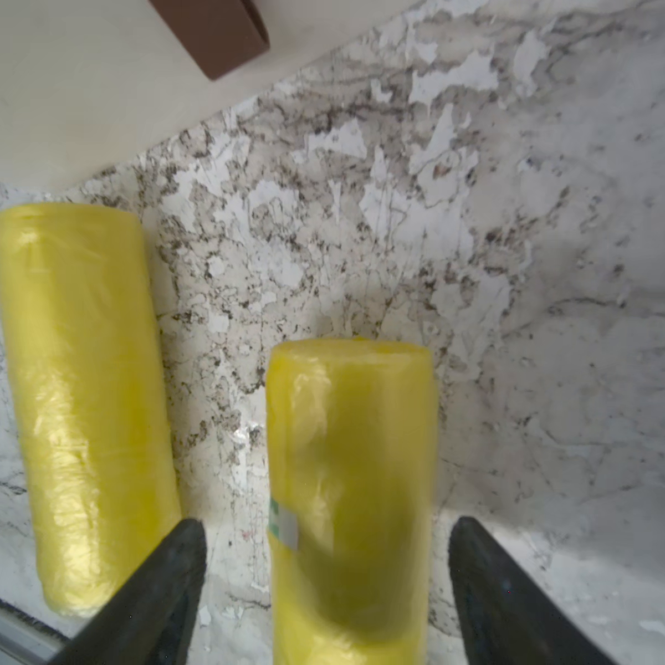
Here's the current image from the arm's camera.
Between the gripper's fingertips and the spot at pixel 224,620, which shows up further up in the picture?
The gripper's fingertips
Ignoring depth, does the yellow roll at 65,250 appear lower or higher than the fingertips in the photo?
Higher
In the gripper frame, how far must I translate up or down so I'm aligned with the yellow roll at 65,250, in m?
Up by 0.054 m
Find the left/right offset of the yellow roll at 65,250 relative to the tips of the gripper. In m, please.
Left by 0.086 m
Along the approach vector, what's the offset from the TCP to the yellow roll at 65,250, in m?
About 0.060 m
